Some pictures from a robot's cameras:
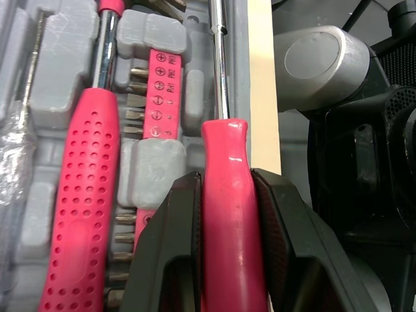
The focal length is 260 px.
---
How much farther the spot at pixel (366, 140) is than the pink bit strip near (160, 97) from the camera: 3in.
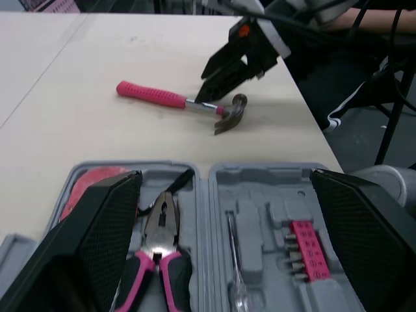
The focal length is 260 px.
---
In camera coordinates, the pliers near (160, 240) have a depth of 8in.
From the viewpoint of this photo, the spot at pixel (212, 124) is 12in away.
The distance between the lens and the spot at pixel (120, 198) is 3in.
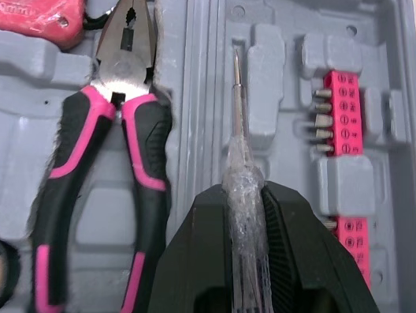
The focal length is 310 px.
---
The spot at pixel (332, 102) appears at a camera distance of 6in.
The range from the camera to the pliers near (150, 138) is 6in.
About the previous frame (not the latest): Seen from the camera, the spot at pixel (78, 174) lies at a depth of 9in.
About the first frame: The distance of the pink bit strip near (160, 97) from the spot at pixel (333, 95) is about 8in.
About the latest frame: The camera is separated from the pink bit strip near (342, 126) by 6in.
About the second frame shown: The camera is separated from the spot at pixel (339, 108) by 36in.
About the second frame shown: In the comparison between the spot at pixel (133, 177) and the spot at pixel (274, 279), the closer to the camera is the spot at pixel (133, 177).
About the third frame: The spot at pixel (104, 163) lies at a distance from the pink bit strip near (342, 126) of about 5in.
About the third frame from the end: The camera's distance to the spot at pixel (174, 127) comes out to 5in.
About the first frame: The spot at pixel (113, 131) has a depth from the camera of 4in.
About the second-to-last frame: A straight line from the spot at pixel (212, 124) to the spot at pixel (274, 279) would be 7in long.
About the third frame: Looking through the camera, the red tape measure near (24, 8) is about 6in away.
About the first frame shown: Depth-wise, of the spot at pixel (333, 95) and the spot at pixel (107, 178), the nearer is the spot at pixel (107, 178).
